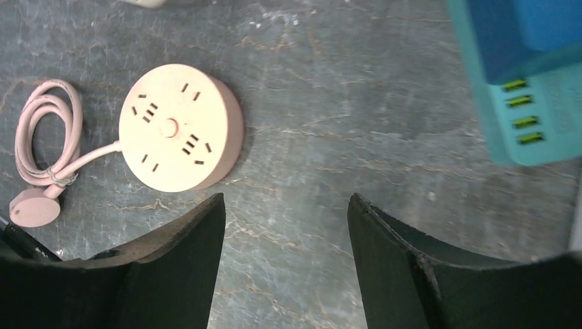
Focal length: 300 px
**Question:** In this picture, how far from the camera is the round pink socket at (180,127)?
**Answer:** 0.227 metres

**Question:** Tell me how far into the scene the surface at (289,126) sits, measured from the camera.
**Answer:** 0.233 metres

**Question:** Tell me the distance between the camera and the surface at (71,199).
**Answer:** 0.297 metres

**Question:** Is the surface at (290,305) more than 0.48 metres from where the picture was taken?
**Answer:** No

